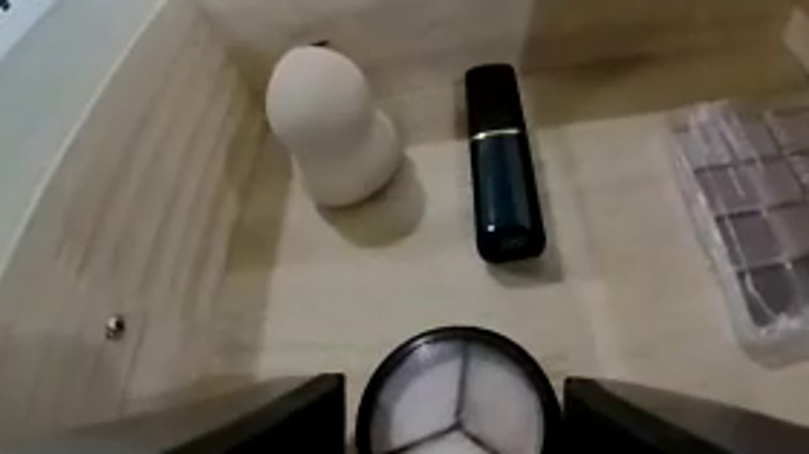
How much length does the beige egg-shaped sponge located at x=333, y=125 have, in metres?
0.06
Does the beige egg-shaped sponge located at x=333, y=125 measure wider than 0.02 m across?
yes
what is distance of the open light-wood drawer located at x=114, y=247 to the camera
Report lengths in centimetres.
10
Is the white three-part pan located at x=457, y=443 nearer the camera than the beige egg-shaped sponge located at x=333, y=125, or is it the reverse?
white three-part pan
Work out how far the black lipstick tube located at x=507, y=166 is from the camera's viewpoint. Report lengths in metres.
0.14
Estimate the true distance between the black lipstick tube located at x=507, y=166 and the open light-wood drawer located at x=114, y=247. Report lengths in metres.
0.12
